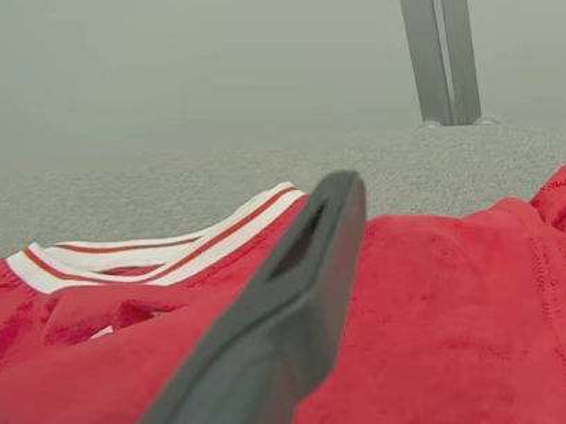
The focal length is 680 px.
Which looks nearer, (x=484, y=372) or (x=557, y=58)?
(x=484, y=372)

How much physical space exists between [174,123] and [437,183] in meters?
0.616

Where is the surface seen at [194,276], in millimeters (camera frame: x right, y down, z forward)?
(-40, 30, 358)

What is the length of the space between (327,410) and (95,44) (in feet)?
2.661

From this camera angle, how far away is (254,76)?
35.11 inches

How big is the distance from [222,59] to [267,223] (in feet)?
1.857

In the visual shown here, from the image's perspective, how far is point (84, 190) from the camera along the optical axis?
548 mm

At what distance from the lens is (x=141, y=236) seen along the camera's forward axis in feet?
1.493

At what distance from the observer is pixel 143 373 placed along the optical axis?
26.8 centimetres

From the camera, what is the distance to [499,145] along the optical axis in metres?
0.448

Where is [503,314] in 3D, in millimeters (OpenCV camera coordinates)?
(86, 42, 264)

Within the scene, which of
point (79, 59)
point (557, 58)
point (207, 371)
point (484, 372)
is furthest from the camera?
point (79, 59)

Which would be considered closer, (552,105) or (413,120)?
(552,105)

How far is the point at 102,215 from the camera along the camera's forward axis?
1.632 feet

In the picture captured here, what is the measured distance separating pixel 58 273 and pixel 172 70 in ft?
1.840

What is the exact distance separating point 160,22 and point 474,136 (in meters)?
0.553

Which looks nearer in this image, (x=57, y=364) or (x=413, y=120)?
(x=57, y=364)

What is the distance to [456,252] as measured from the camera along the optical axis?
0.281 m

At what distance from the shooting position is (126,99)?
0.989 meters

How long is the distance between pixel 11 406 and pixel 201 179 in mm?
248

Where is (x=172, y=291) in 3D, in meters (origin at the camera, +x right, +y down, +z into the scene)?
(-0.045, 0.034, 0.323)

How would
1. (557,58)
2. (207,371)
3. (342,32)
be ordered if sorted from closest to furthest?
(207,371) < (557,58) < (342,32)

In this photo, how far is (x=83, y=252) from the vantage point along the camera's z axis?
0.437 m
